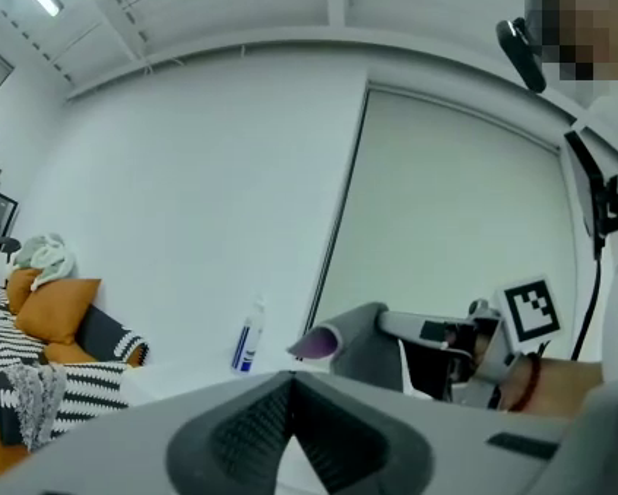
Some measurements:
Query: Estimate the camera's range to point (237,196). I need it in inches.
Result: Somewhere near 38in.
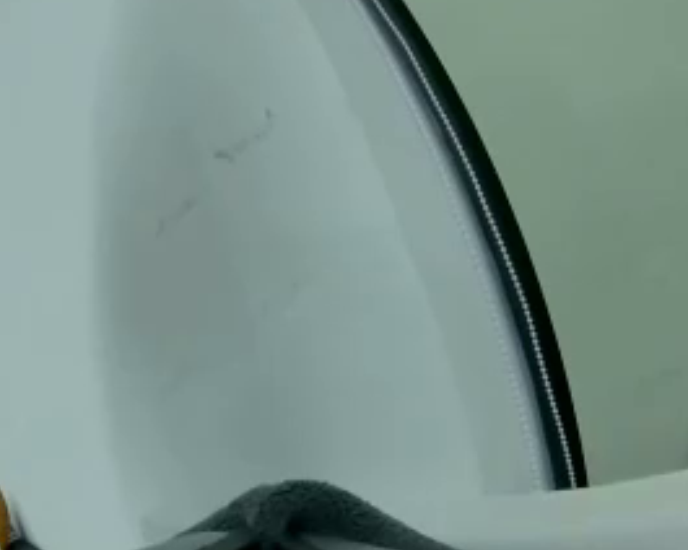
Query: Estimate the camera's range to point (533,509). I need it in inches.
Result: Somewhere near 5in.
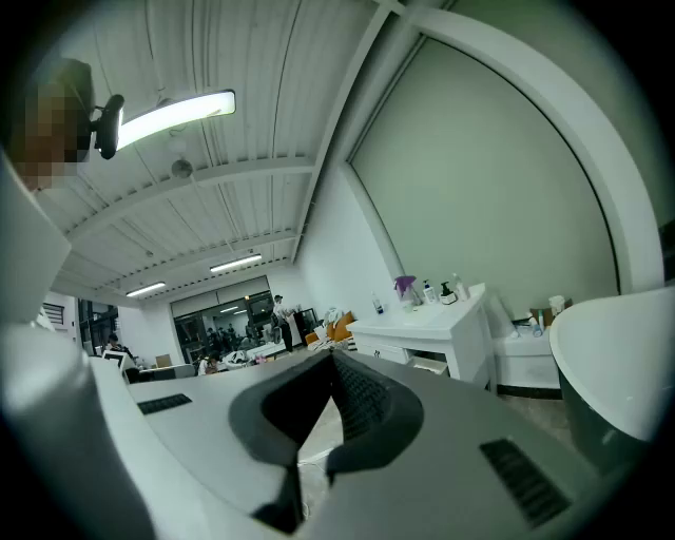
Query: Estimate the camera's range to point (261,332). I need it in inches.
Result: Somewhere near 172in.
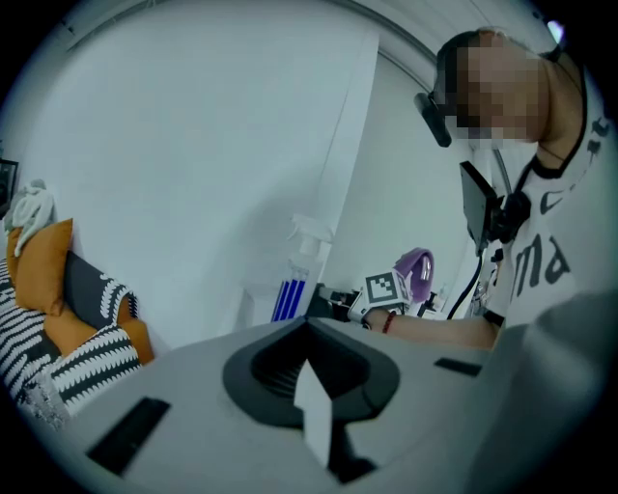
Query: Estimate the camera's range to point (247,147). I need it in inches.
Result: Somewhere near 14in.
